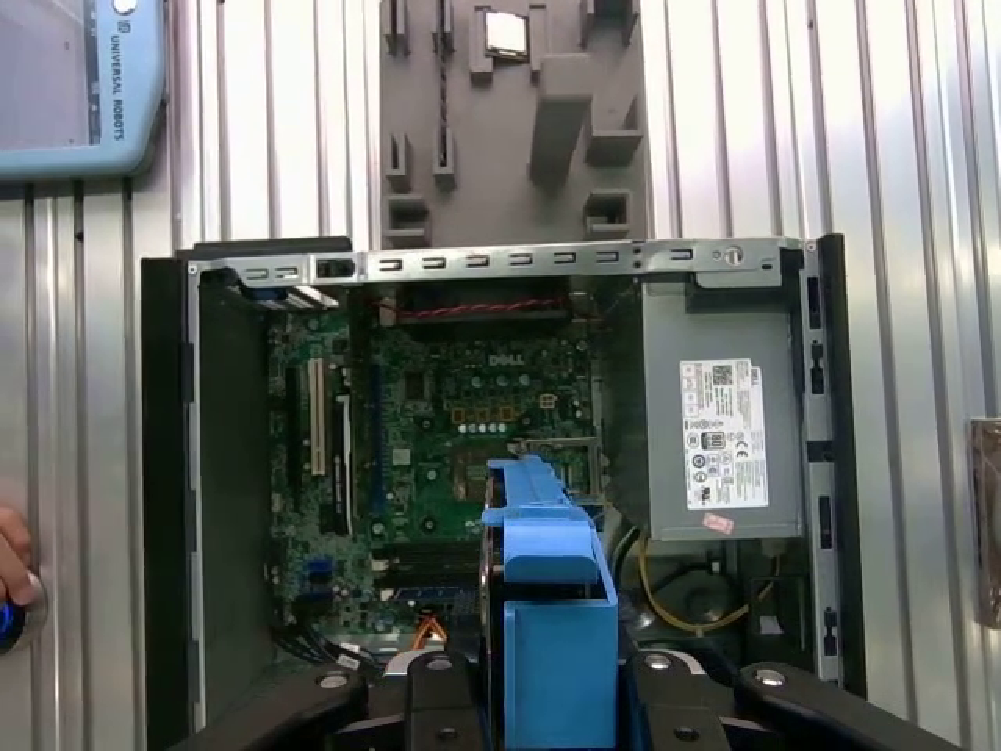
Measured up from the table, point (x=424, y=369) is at two centimetres.
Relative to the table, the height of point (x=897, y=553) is zero centimetres.
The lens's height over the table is forty-nine centimetres.
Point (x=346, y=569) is two centimetres above the table.
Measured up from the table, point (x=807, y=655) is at sixteen centimetres.
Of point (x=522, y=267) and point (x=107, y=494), point (x=107, y=494) is lower.
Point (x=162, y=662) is eighteen centimetres above the table.
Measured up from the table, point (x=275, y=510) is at two centimetres.
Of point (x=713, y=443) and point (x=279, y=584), point (x=713, y=443) is higher.
